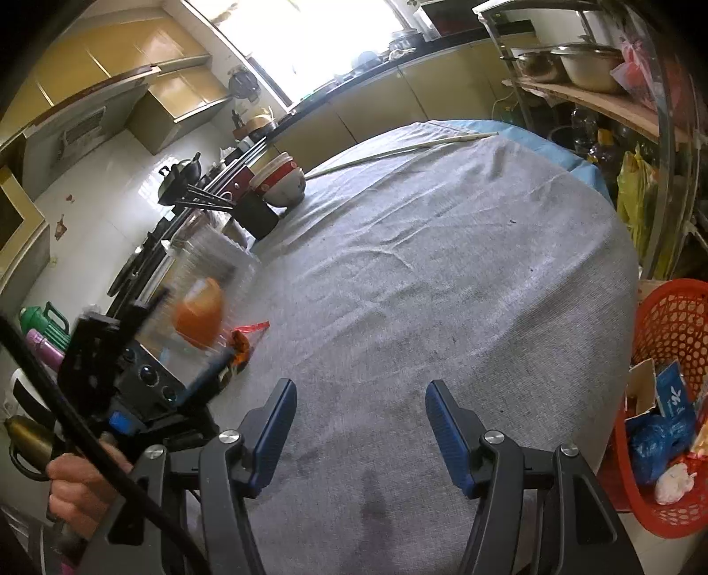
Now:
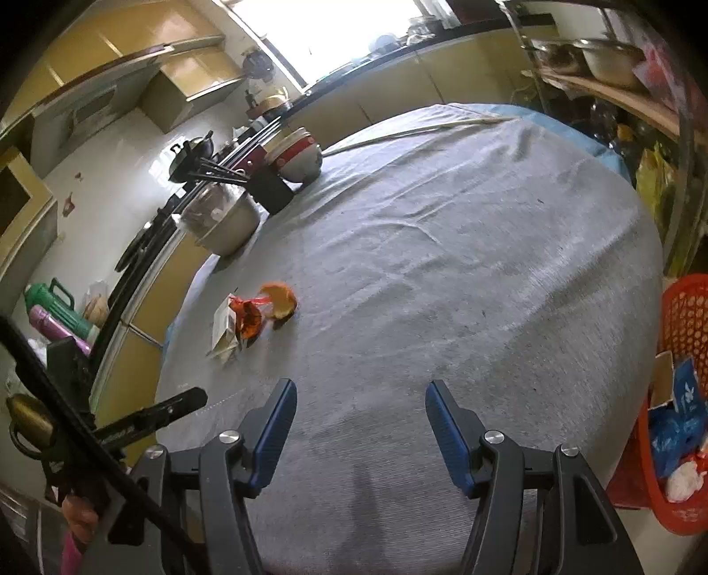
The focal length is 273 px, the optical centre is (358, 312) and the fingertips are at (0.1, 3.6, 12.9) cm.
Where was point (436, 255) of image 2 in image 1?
[410, 282]
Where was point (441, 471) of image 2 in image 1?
[414, 488]
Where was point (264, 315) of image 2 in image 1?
[251, 343]
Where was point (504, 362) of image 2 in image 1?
[471, 387]
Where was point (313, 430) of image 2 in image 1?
[299, 452]
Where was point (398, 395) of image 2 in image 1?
[374, 418]
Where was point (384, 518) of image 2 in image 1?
[364, 530]
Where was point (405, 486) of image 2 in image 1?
[381, 502]
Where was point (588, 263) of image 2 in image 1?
[557, 284]
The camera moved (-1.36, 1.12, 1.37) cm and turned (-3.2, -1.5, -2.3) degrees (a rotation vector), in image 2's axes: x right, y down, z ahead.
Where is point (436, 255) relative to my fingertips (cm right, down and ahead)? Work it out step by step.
In image 1: (410, 282)
Lens distortion: too large to triangulate
Estimated depth ≈ 23.0 cm
Right of the camera ≈ 6.9 cm
Down from the camera ≈ -5.0 cm
Offset = (right, down, depth) - fingertips = (6.9, -5.0, 23.0) - (0.1, 3.6, 12.9) = (6.8, -8.6, 10.1) cm
Between the fingers? no
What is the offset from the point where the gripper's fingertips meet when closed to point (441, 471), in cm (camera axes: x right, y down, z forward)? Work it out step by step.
In image 1: (414, 488)
Lens distortion: too large to triangulate
Estimated depth ≈ 13.4 cm
Right of the camera ≈ 4.8 cm
Down from the camera ≈ 9.3 cm
Offset = (right, down, depth) - fingertips = (4.8, 9.3, 13.4) - (0.1, 3.6, 12.9) = (4.7, 5.7, 0.5) cm
Between the fingers? no
